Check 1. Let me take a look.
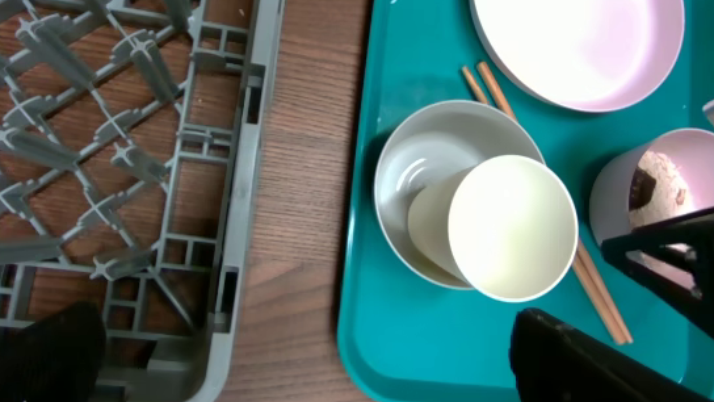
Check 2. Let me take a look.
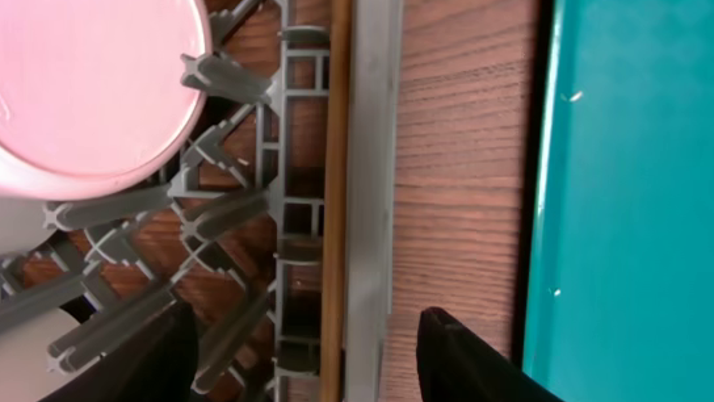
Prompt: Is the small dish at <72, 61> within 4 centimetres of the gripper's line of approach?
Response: No.

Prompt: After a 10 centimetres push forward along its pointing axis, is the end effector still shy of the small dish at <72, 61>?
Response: No.

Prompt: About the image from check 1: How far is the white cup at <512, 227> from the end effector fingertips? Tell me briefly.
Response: The straight-line distance between the gripper tips and the white cup at <512, 227> is 17.7 centimetres.

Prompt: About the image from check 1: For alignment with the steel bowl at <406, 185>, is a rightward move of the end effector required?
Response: Yes.

